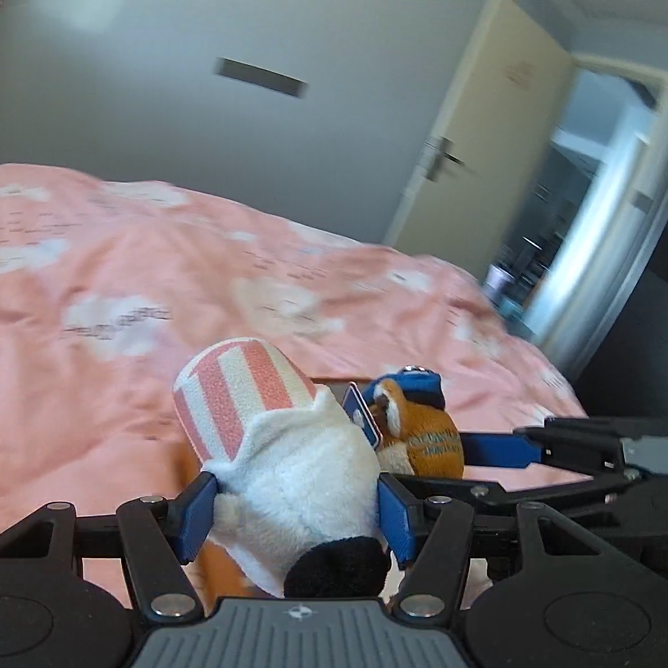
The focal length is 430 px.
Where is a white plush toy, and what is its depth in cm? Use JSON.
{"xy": [296, 471], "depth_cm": 13.1}
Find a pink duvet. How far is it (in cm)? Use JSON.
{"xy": [17, 340], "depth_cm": 46.5}
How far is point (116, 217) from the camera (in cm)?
85.5
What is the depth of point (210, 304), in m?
0.623
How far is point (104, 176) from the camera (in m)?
1.725
